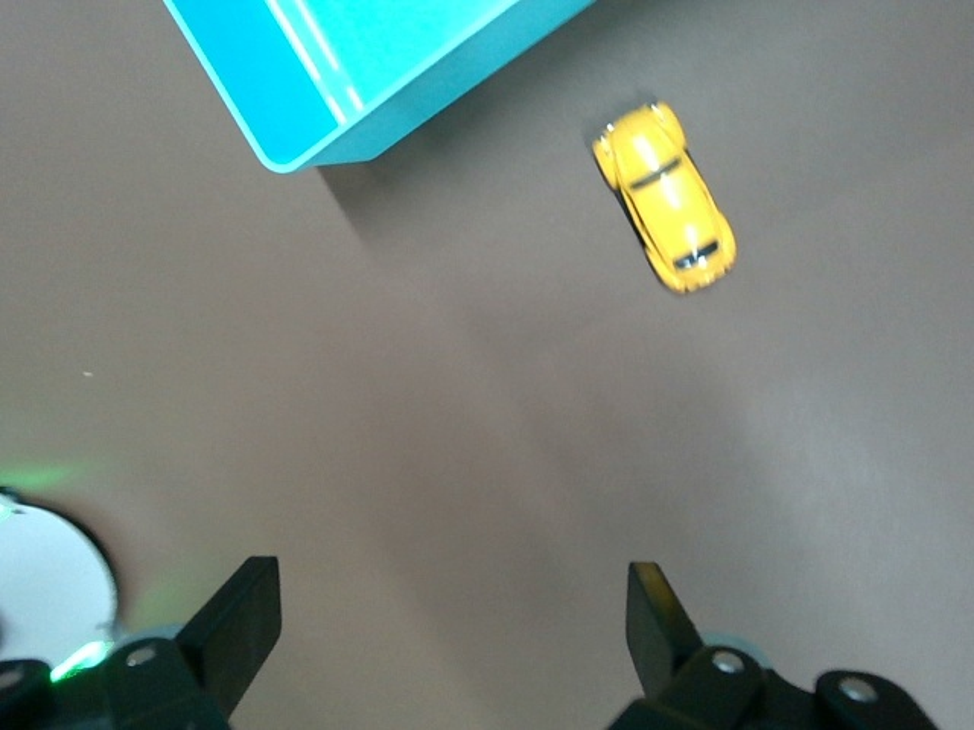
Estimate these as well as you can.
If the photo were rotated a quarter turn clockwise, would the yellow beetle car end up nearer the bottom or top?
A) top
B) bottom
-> B
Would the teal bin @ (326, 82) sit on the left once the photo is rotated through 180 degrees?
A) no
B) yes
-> A
